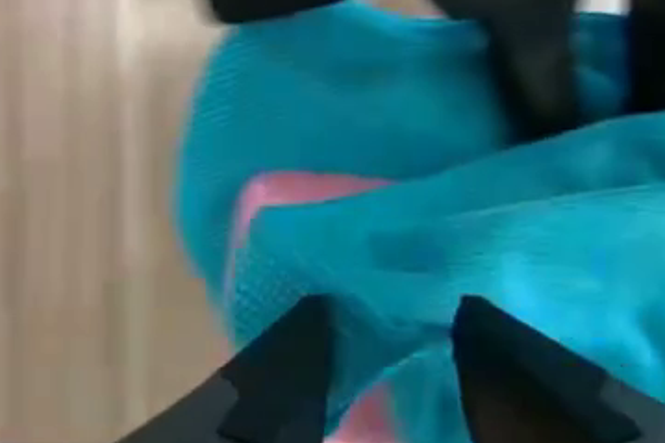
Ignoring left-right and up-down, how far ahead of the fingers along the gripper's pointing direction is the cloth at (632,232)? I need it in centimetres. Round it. About 3 cm
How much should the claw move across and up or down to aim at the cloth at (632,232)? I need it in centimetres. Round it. 5 cm to the right; 1 cm up
